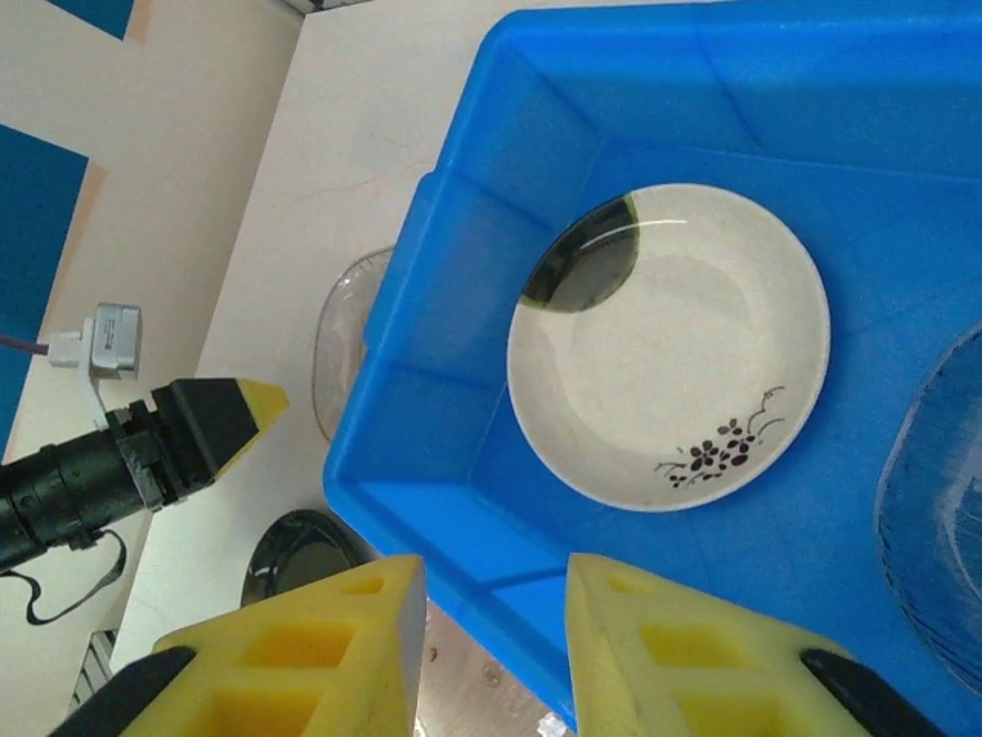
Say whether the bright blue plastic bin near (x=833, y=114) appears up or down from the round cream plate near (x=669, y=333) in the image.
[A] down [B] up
[B] up
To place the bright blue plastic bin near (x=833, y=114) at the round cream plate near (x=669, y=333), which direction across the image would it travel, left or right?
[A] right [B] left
[B] left
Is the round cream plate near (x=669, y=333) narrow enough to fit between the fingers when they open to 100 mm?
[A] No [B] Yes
[A] No
